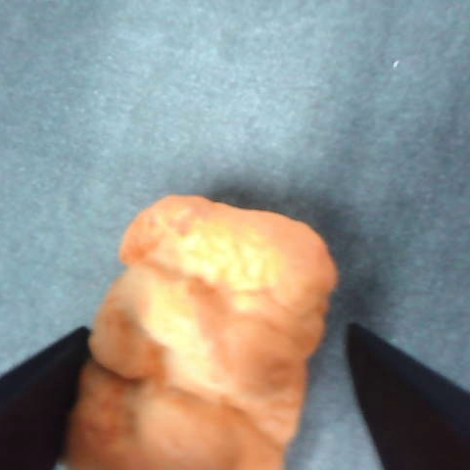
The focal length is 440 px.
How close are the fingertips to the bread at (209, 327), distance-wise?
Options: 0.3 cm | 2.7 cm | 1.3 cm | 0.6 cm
2.7 cm
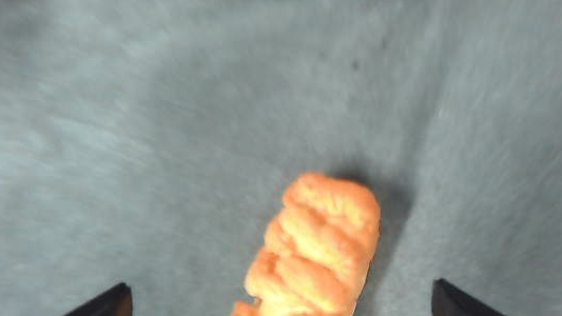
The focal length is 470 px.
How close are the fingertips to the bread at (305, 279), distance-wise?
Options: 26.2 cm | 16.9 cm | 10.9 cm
10.9 cm
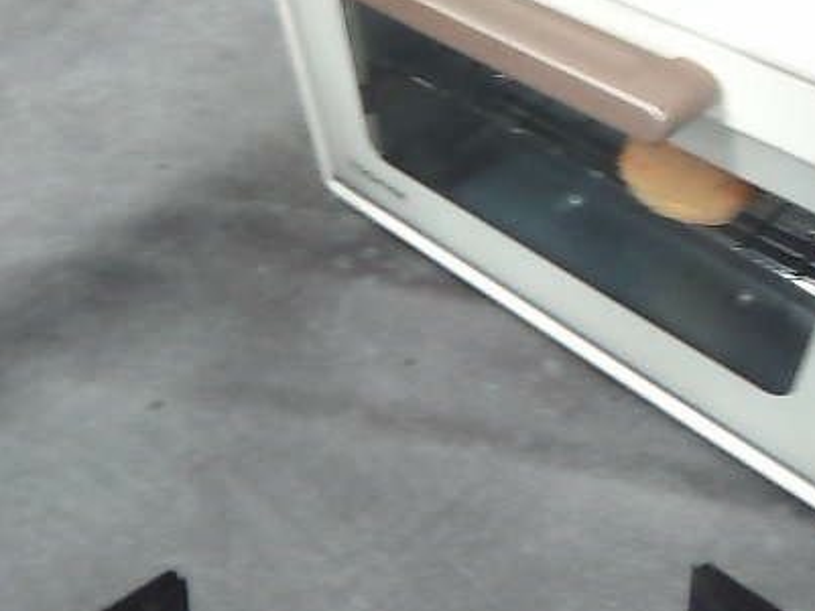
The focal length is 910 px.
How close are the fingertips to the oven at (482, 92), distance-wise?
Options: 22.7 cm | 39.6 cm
39.6 cm
